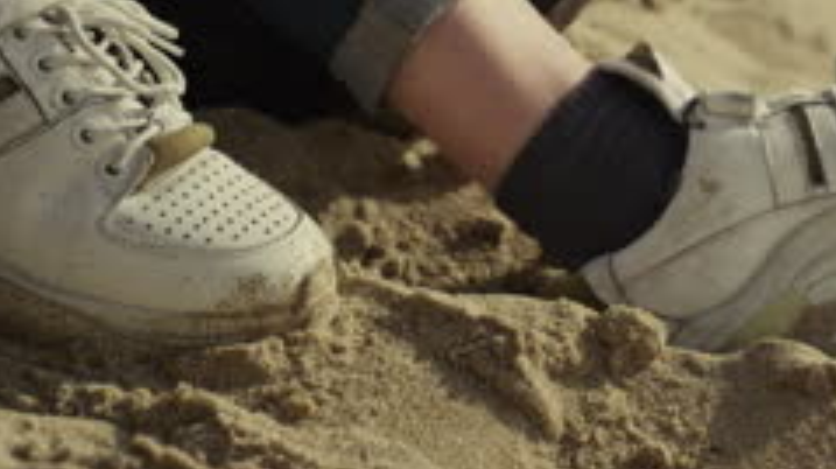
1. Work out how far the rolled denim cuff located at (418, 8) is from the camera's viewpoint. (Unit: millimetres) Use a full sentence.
The distance from the camera to the rolled denim cuff located at (418, 8) is 1282 millimetres.
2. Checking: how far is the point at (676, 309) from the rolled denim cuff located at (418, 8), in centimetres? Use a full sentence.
The Euclidean distance from the point at (676, 309) to the rolled denim cuff located at (418, 8) measures 19.7 centimetres.
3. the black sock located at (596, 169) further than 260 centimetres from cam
No.
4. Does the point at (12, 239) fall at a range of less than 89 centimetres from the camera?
No.
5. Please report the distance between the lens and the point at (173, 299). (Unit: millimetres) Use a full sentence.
The depth of the point at (173, 299) is 1223 millimetres.
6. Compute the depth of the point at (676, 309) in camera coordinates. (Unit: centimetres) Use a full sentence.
Measured from the camera, the point at (676, 309) is 130.9 centimetres away.
